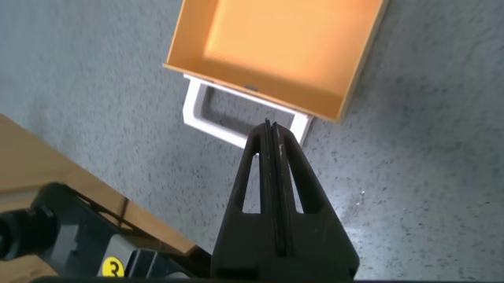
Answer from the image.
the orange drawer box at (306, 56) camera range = 0.28 m
